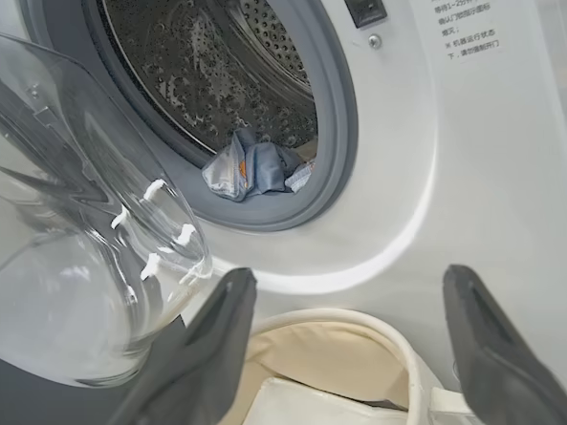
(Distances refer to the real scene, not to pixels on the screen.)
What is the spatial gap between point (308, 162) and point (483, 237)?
0.667ft

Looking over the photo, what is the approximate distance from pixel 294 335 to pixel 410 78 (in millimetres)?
347

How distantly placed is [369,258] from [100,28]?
36.8 cm

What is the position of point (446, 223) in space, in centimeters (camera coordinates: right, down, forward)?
(12.5, 0.9, 35.0)

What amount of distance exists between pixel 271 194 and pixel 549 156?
12.39 inches

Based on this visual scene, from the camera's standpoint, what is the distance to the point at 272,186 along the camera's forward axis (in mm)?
532

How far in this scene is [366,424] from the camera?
523 millimetres

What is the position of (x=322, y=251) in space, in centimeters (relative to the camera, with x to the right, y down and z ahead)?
(4.1, 4.1, 49.1)

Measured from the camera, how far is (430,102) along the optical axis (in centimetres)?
30.1

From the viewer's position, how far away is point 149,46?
583 mm

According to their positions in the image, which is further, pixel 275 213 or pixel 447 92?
pixel 275 213

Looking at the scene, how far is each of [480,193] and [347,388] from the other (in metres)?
0.32

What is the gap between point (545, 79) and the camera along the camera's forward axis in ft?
0.80

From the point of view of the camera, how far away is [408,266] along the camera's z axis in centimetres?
40.6

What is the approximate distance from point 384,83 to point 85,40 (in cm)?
33.4

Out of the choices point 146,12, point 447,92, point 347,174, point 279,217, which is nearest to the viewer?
point 447,92

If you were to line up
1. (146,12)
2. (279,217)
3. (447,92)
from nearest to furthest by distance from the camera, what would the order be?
(447,92) < (279,217) < (146,12)

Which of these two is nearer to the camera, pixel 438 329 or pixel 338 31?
pixel 338 31

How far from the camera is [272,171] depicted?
1.748ft

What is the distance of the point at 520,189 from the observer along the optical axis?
0.30 metres

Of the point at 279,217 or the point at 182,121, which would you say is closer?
the point at 279,217

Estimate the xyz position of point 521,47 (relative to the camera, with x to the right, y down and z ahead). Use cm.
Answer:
(12.8, -9.0, 23.9)

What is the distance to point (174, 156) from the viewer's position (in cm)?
56.6
